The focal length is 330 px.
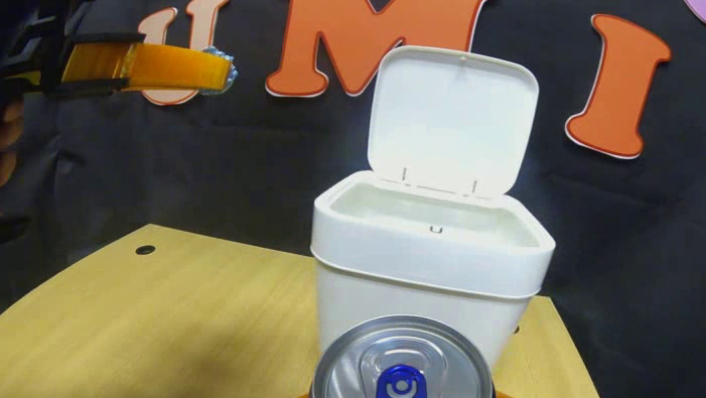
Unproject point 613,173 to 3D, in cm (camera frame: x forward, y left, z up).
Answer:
(43.0, -44.5, 7.6)

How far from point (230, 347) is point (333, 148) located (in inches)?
15.90

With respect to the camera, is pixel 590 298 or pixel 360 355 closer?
pixel 360 355

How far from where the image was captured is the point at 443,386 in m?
0.085

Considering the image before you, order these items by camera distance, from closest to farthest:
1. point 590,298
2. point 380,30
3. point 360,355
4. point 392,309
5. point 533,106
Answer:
1. point 360,355
2. point 392,309
3. point 533,106
4. point 380,30
5. point 590,298

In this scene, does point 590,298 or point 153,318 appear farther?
point 590,298

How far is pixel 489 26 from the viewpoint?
1.279 feet

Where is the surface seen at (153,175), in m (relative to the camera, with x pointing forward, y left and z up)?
(0.719, 0.514, 0.093)

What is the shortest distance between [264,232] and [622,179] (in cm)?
74.3

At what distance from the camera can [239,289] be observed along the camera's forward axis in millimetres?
565

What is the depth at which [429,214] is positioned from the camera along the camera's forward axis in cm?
39.9

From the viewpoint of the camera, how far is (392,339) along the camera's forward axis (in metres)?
0.100

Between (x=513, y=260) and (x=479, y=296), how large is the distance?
0.041m

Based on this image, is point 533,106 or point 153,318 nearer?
point 533,106

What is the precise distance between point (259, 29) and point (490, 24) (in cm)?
36.9

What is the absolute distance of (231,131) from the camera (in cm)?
59.7

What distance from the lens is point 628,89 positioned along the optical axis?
0.353 m

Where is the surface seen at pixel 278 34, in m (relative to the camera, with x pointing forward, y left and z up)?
(0.472, 0.134, 0.321)

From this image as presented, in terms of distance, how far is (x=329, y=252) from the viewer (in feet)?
0.797

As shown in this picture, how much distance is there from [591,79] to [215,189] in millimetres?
764

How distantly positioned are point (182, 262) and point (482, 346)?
64.0 centimetres

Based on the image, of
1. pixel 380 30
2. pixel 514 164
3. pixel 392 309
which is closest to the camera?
pixel 392 309

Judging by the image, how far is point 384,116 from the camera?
38.5 centimetres
